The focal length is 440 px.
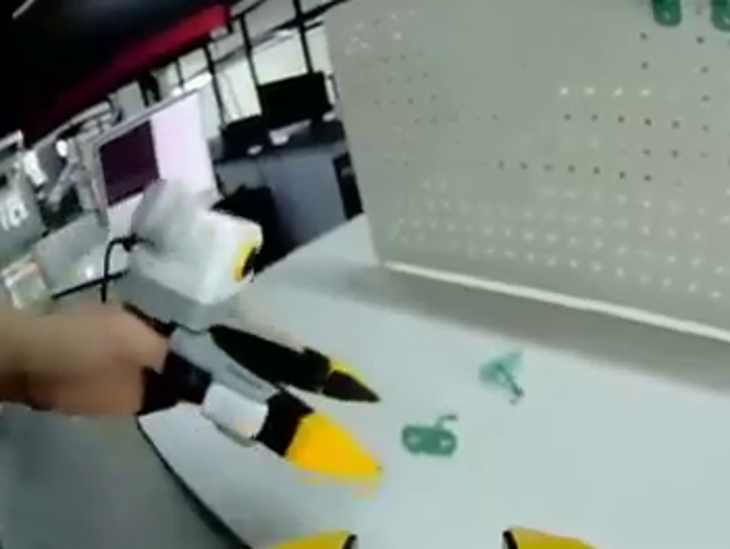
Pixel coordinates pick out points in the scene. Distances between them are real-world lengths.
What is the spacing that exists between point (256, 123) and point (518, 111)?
2832mm

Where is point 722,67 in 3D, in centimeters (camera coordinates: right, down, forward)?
(26.9, -17.8, 23.4)

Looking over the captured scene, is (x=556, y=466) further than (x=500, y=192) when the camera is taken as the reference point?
No

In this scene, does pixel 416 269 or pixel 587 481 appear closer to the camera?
pixel 587 481

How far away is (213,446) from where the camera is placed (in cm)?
38.2

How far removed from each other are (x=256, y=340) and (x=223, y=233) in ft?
0.26

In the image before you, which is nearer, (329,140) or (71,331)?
(71,331)

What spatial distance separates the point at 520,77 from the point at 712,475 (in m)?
0.38

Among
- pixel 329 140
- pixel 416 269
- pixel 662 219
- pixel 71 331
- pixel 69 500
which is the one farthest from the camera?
pixel 329 140

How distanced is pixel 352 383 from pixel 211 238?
5.72 inches

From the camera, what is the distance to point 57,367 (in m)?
0.21

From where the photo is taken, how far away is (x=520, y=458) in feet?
0.94

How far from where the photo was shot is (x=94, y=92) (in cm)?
73.5

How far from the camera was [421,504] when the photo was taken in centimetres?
27.4

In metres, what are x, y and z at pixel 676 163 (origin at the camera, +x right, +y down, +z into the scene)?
(0.260, -0.105, 0.301)

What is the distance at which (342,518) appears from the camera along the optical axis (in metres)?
0.28

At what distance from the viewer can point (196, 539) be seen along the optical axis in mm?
295

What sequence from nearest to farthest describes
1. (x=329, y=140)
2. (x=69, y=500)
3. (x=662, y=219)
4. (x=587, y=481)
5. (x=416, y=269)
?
1. (x=587, y=481)
2. (x=662, y=219)
3. (x=69, y=500)
4. (x=416, y=269)
5. (x=329, y=140)

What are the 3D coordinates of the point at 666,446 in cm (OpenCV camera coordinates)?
(21.8, 12.2, 24.9)

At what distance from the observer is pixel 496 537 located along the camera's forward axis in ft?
0.77

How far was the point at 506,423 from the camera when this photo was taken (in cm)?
32.1

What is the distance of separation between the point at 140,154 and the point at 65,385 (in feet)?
2.65

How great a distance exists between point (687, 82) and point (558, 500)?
34.2 centimetres
